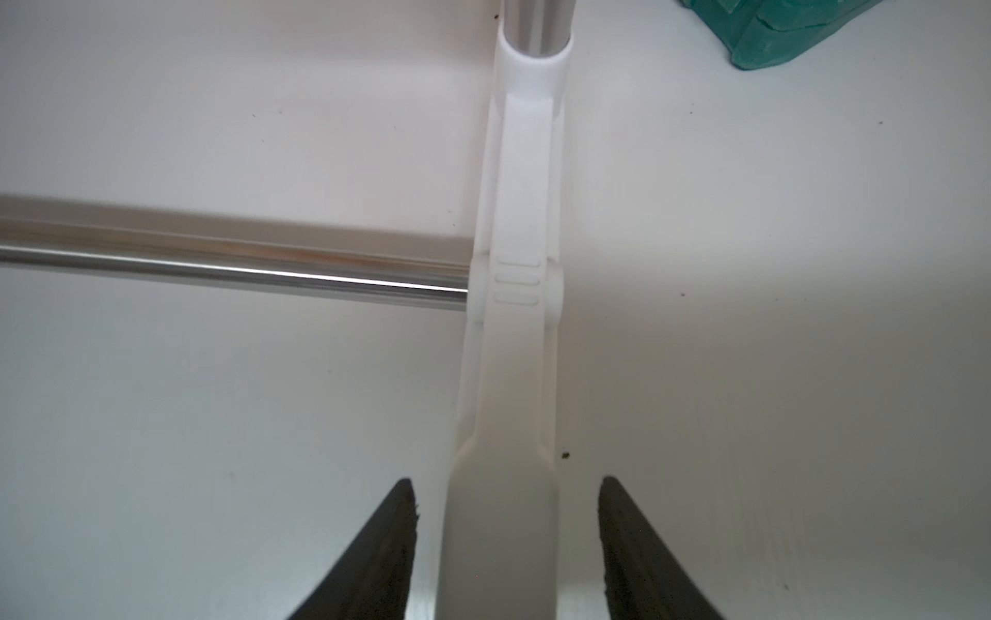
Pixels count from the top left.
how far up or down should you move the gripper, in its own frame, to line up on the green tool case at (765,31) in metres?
0.125m up

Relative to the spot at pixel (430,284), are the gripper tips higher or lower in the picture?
lower

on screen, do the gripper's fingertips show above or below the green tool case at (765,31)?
below

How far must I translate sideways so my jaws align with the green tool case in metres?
0.132m to the right

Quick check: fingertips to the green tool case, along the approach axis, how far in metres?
approx. 0.156m

